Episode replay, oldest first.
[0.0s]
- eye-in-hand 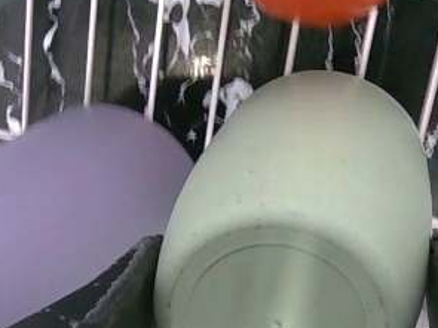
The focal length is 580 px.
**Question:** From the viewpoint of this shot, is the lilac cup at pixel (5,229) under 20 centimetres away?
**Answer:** Yes.

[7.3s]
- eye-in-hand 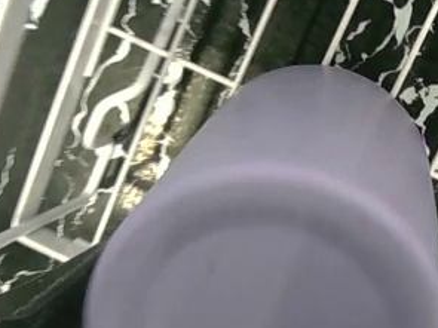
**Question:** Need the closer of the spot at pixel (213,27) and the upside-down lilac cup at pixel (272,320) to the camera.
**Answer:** The upside-down lilac cup at pixel (272,320).

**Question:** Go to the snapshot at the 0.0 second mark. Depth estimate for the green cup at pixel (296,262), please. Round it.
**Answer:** 11 centimetres.

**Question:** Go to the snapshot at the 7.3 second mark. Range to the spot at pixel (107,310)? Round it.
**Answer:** 10 centimetres.

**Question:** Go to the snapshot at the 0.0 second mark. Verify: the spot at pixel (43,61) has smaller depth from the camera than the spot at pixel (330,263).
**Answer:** No.

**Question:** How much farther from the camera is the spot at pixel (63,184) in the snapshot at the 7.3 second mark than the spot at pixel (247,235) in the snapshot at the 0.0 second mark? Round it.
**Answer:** 18 centimetres.

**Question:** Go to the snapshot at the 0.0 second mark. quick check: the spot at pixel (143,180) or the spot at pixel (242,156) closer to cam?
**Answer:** The spot at pixel (242,156).

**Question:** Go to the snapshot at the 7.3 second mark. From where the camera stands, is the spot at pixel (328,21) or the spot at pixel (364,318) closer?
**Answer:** The spot at pixel (364,318).

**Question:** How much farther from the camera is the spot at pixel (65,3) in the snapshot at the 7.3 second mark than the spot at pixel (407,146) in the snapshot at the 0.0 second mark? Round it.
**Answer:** 12 centimetres.

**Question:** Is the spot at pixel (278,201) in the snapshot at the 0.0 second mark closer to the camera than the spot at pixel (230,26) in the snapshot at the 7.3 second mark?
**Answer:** Yes.

